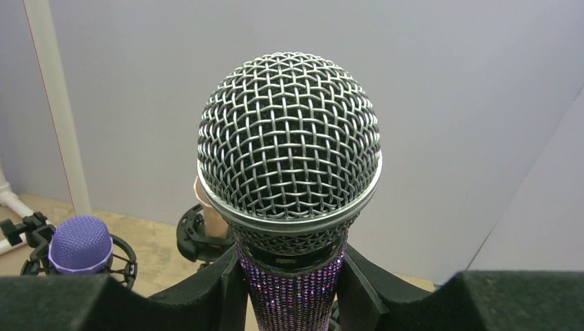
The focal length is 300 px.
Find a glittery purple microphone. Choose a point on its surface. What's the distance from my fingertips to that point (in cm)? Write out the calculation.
Where the fingertips would meet: at (292, 243), depth ≈ 14.6 cm
Glittery purple microphone: at (290, 162), depth ≈ 6.6 cm
Ahead = object depth − fingertip depth = 6.6 − 14.6 = -8.0 cm
Right of the fingertips ≈ 0.1 cm
Down from the fingertips ≈ -3.7 cm
Straight-line distance = √(ahead² + right² + down²) = √((-8.0)² + 0.1² + (-3.7)²) = 8.8 cm
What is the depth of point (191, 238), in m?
0.41
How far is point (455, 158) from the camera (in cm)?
62.8
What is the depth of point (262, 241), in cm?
7.6
